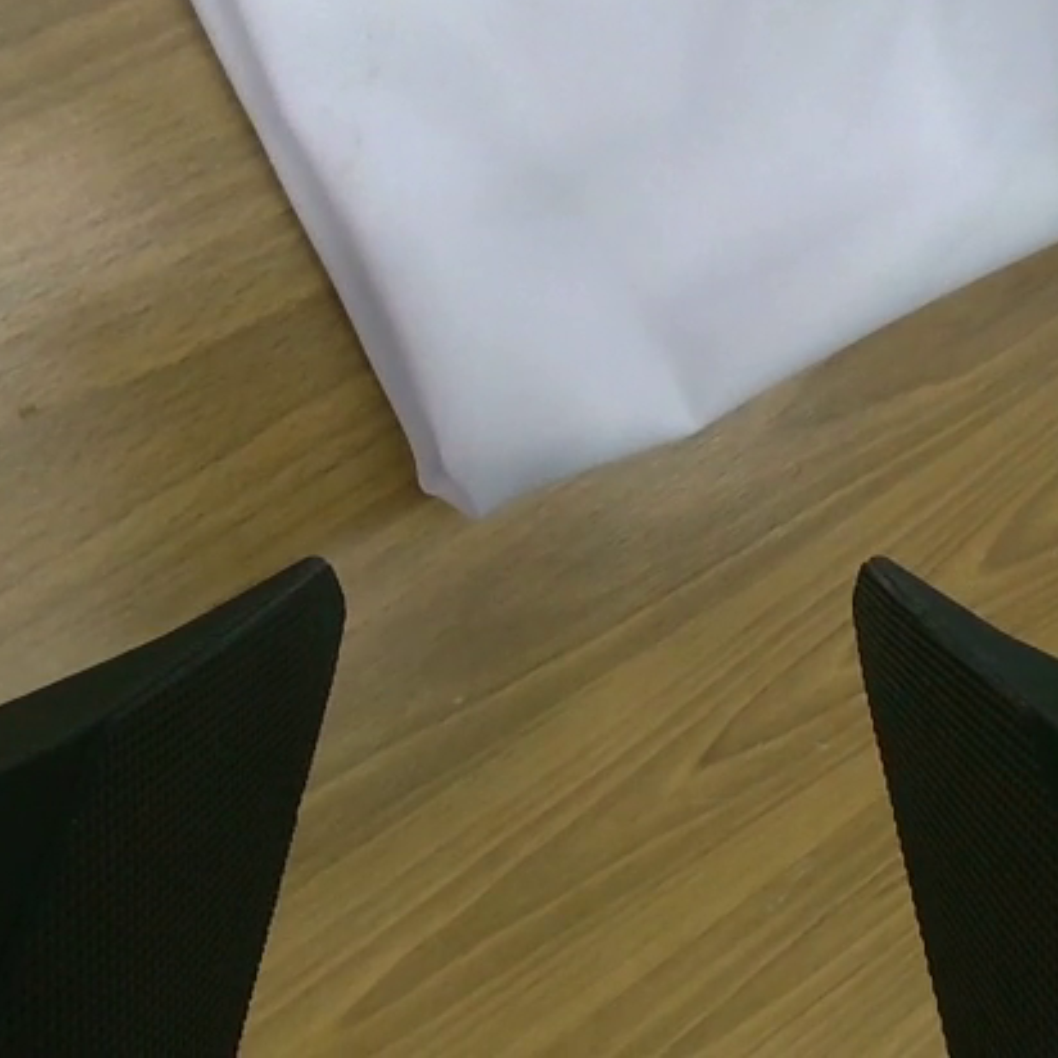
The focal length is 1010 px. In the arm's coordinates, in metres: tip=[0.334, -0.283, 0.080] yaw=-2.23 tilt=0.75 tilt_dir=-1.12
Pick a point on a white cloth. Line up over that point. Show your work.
White cloth: pixel (635, 114)
Spot straight below the gripper: (512, 510)
Error right in the image ≈ 0.023 m
Error up in the image ≈ 0.071 m
Image right, in the arm's axes = (cos(yaw), sin(yaw)) = (cos(-2.23), sin(-2.23)) = (-0.612, -0.790)
Image up, in the arm's axes = (-sin(yaw), cos(yaw)) = (0.790, -0.612)
Move = error right × image right + error up × image up = 0.023 × (-0.612, -0.790) + 0.071 × (0.790, -0.612) = (0.042, -0.062) m
Target = tip + move = (0.334, -0.283) + (0.042, -0.062) = (0.376, -0.345) m
Distance to move = √(0.042² + (-0.062)²) = 0.075 m
Lined up to begin with (within 0.02 m)? 0.075 ≥ 0.02, so no
